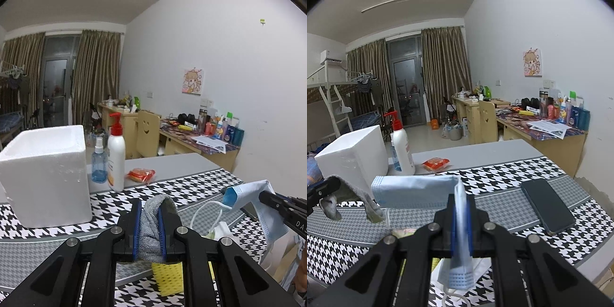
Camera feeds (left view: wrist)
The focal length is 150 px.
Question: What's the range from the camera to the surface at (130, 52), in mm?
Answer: 2747 mm

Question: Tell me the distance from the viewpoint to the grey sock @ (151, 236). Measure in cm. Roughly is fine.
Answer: 8 cm

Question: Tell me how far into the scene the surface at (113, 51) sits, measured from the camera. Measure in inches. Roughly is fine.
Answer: 118 in

